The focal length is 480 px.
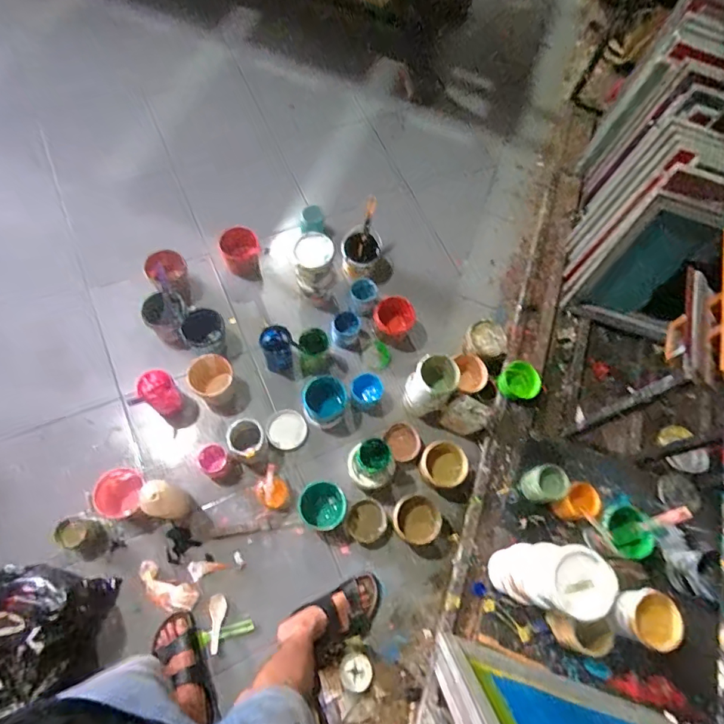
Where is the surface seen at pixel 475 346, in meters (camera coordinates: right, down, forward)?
(0.361, -0.050, 1.512)

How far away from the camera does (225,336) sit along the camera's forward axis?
1.48 m

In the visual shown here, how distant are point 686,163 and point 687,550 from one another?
3.035 ft

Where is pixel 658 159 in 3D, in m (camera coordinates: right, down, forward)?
(0.765, -0.522, 1.227)

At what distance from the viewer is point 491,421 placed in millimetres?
1425

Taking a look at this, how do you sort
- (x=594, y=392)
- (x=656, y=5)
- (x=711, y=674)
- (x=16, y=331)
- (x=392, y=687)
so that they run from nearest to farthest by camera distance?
(x=711, y=674), (x=392, y=687), (x=594, y=392), (x=16, y=331), (x=656, y=5)

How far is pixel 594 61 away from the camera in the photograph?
1920 millimetres

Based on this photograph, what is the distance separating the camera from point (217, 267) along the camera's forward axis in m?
1.60

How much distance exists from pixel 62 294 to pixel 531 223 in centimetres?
164.8

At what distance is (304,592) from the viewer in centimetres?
128.0

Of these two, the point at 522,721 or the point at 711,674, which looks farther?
the point at 522,721

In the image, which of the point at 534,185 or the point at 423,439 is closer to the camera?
the point at 423,439

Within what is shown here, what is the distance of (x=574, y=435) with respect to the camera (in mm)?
1295

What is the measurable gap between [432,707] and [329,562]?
0.41m

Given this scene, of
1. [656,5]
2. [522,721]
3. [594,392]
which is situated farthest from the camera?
[656,5]

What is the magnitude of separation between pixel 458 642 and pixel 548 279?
1142 millimetres

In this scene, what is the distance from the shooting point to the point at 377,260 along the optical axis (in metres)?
1.62

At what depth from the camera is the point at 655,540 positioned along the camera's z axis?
1091 mm

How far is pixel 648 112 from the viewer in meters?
1.44

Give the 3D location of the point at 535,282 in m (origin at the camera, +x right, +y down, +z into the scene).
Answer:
(0.596, -0.273, 1.630)

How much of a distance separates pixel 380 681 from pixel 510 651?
345mm

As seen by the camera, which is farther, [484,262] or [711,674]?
[484,262]

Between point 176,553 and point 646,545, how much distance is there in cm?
117.3
